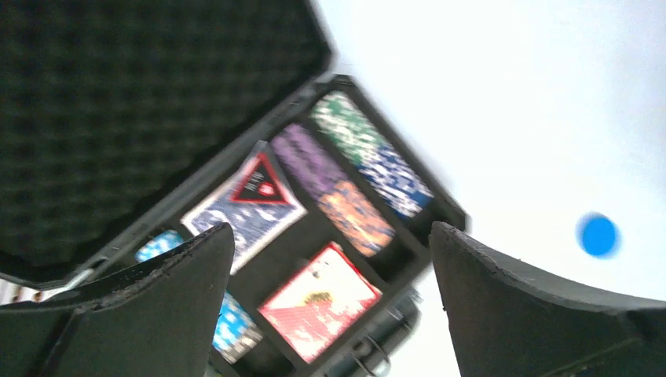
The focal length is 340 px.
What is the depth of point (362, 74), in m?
0.394
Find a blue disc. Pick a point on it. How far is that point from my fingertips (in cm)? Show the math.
Where the fingertips would meet: pixel (331, 230), depth ≈ 14.9 cm
Blue disc: pixel (598, 237), depth ≈ 41.5 cm
Ahead = object depth - fingertip depth = 41.5 - 14.9 = 26.6 cm
Right of the fingertips ≈ 32.8 cm
Down from the fingertips ≈ 4.2 cm
Total distance = √(ahead² + right² + down²) = √(26.6² + 32.8² + 4.2²) = 42.4 cm
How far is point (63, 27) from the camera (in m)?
0.214
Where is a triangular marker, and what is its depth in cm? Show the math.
Pixel: (260, 188)
Opposite edges: (258, 203), (261, 153)
Size in the image = √((261 - 258)² + (203 - 153)²) = 50 px
Physical size ≈ 4.5 cm
Depth = focal length · physical size / size in the image = 340 · 4.5 / 50 = 30.6 cm
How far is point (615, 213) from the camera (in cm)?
42.1
